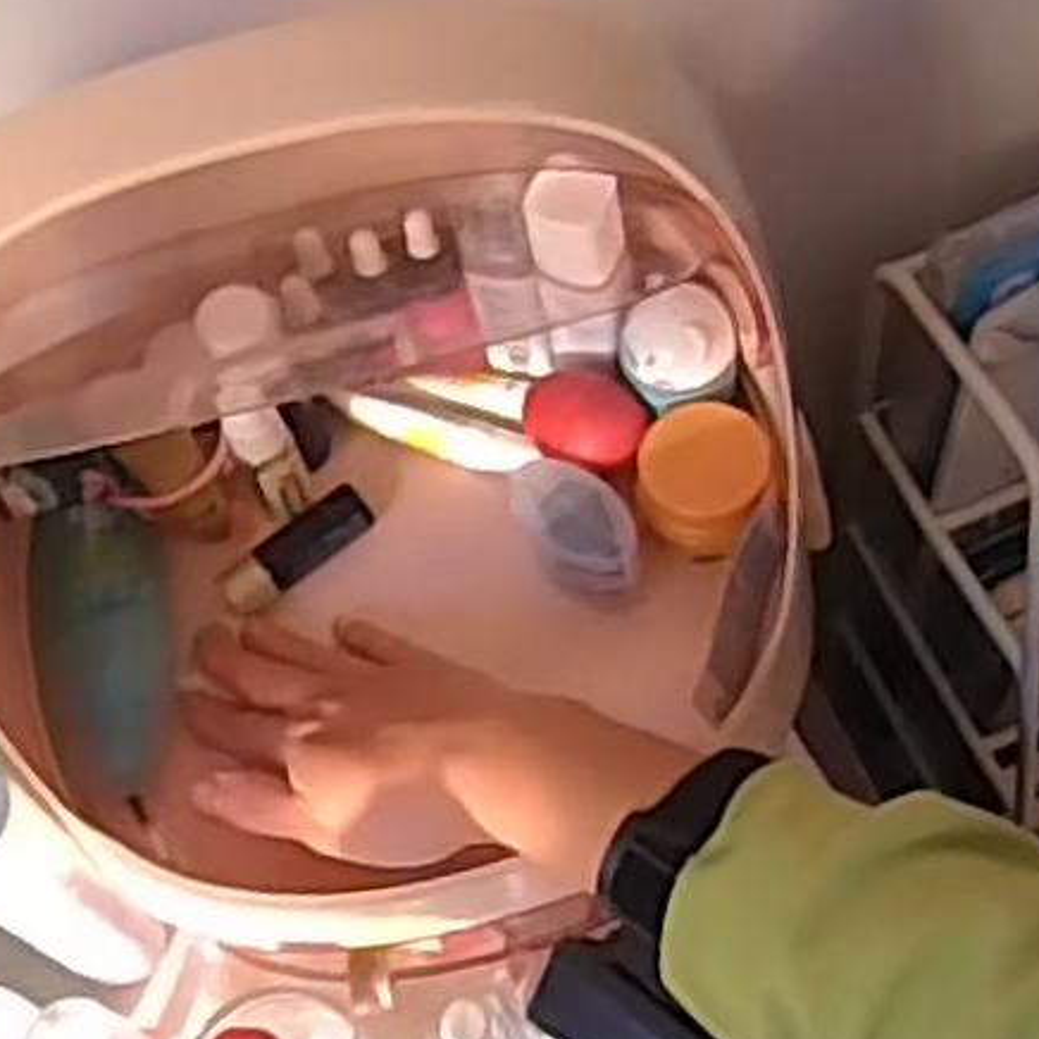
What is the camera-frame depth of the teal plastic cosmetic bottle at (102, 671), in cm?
63.0
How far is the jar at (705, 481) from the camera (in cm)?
62.9
